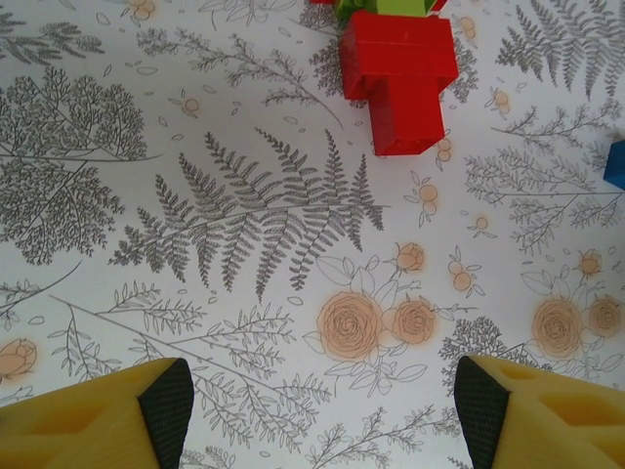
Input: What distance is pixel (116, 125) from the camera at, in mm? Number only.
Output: 212
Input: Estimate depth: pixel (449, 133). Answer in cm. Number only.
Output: 25.8
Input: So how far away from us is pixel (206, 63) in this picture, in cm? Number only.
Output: 22.8
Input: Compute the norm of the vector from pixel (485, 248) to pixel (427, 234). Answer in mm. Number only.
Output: 44
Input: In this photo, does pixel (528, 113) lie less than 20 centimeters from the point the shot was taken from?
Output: No.
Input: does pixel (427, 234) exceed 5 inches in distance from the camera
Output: Yes.
